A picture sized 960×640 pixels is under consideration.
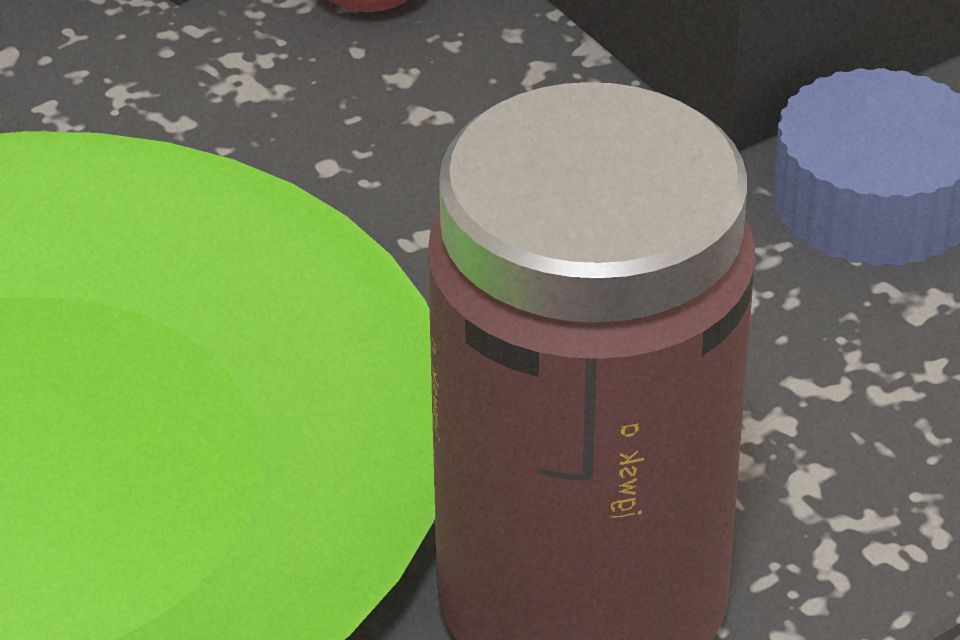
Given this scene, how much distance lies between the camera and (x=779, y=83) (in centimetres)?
72.0

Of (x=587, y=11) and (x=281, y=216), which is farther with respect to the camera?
(x=587, y=11)

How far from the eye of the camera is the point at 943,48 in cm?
75.2

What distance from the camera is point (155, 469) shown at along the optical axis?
634 mm

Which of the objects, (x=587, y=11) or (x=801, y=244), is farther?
(x=587, y=11)

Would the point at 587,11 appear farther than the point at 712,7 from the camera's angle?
Yes

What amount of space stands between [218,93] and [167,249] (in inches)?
3.15

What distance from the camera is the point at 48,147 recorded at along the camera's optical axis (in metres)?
0.70

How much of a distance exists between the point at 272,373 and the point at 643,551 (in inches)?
5.37

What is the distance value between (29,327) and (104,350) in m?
0.02

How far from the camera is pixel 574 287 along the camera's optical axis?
1.658ft

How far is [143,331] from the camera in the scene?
2.199 ft

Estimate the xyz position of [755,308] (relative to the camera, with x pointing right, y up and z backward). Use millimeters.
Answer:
(69, 3, -681)

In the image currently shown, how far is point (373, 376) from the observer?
2.105 ft

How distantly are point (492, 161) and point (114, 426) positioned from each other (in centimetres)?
15.9

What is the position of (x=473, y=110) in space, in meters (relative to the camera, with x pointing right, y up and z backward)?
(-0.002, 0.057, -0.742)

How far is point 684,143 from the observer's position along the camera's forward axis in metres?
0.53
